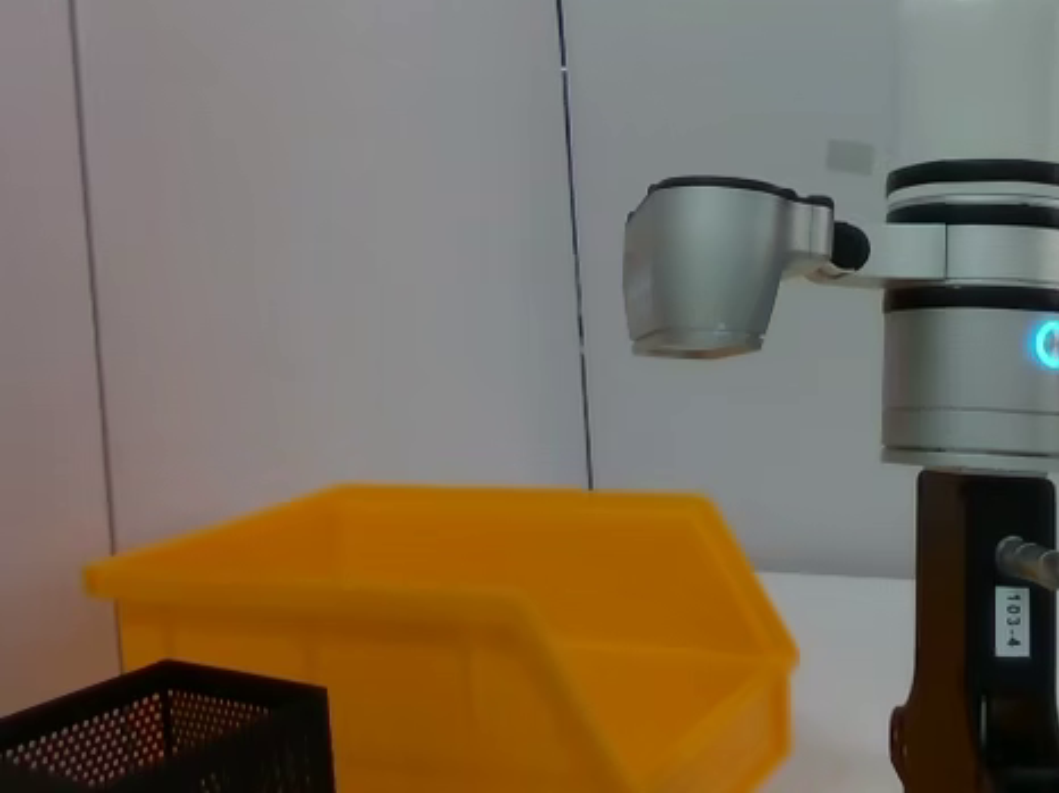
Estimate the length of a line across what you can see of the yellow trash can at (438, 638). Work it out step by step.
Physical size: about 23.9 cm
Edge pixels: (121, 638), (791, 638)
Size in the image = 791 - 121 = 670 px
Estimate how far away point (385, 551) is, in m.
0.59
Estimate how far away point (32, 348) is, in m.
0.55
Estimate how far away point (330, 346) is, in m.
0.71
